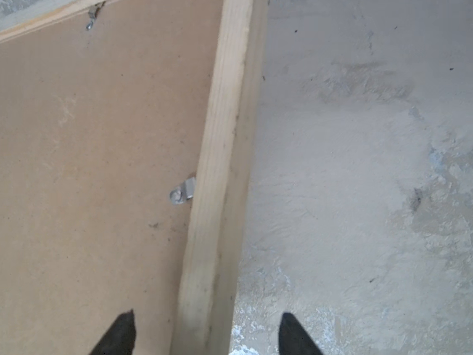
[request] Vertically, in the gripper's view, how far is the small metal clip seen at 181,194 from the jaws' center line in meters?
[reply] Just 0.021 meters up.
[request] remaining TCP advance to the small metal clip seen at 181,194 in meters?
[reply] Still 0.050 meters.
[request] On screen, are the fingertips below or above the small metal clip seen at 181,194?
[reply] The fingertips appear below the small metal clip seen at 181,194 in the picture.
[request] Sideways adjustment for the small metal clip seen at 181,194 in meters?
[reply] Approximately 0.010 meters left.
